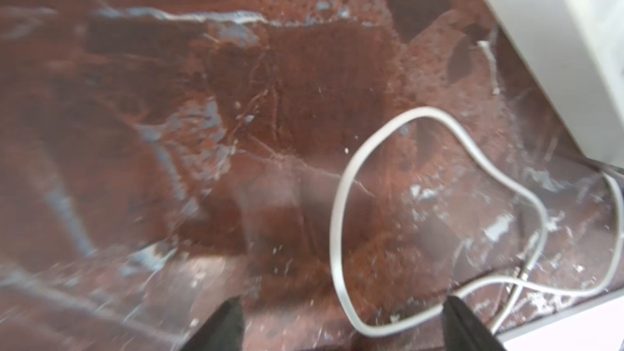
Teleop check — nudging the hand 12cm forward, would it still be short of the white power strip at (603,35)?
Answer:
No.
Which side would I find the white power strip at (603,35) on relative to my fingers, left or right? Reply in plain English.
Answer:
Horizontally, the white power strip at (603,35) is offset from the gripper to the right.
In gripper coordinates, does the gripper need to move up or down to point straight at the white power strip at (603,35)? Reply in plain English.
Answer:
For pointing at the white power strip at (603,35), the required vertical shift in the gripper's own frame is up.
